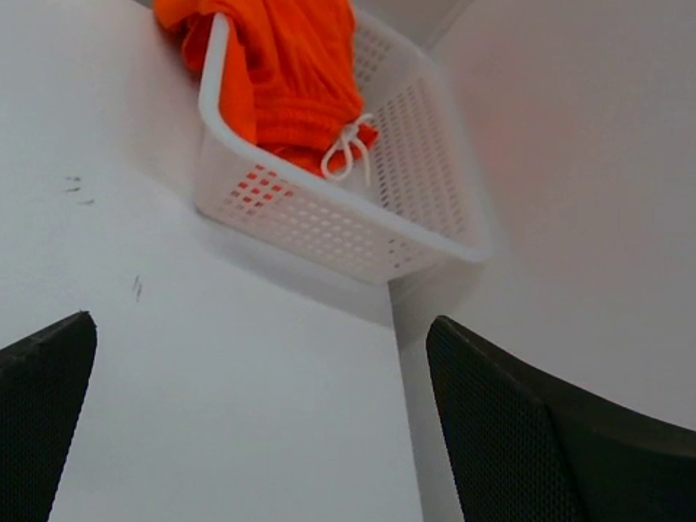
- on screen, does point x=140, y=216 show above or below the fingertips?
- above
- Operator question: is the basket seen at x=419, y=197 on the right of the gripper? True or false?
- true
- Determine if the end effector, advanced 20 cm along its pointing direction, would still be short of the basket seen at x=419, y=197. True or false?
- true
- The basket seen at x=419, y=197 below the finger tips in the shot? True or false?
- false
